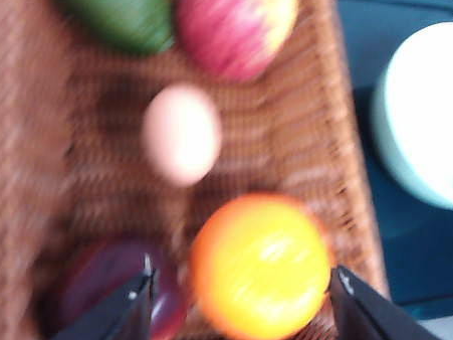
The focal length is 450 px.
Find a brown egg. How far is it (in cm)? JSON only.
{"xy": [182, 127], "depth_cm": 26.1}
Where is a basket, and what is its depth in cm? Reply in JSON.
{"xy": [70, 181], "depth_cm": 27.1}
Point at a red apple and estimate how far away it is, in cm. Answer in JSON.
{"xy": [236, 11], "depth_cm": 25.6}
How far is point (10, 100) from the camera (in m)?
0.220
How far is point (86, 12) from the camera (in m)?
0.261
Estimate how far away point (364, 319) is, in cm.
9.8
